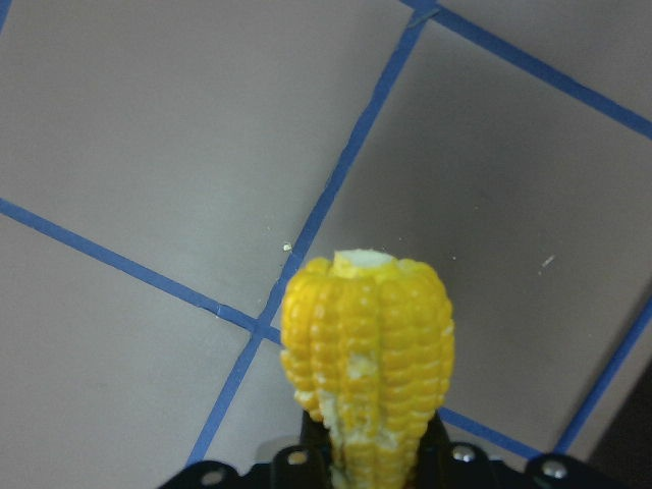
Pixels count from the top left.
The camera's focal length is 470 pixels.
I want to know how far the spot at column 85, row 97 is from the camera. (Unit: cm)
31.0 centimeters

From this vantage point, how far off is the spot at column 172, row 115, in cm?
31.2 centimeters

Now find how far the spot at column 481, row 72 is from the spot at column 310, row 455. (Unit: cm)
27.3 centimeters

Find the depth of the spot at column 310, row 455. (Unit: cm)
11.4 centimeters

Tell me how far into the scene the spot at column 273, row 334 sits, measured from the camera. (Unit: cm)
34.0 centimeters

Find the depth of the spot at column 581, row 231. (Unit: cm)
32.5 centimeters

I'd like the distance from the camera to the spot at column 481, row 72. (Unit: cm)
30.7 centimeters

